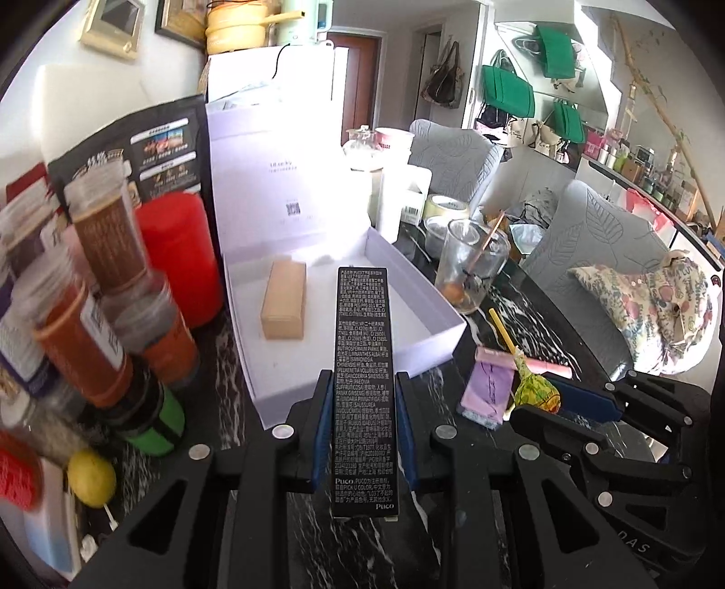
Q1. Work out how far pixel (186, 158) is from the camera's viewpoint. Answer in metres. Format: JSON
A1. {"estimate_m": 0.283}

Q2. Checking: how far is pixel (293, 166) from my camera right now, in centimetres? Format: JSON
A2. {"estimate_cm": 38.9}

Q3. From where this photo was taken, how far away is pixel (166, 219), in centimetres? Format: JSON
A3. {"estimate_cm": 21.8}

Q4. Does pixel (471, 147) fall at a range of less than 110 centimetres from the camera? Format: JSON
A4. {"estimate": true}

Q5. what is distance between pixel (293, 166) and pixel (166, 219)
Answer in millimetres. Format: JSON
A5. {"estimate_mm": 234}

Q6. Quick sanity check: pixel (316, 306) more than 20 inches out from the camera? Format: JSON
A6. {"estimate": false}

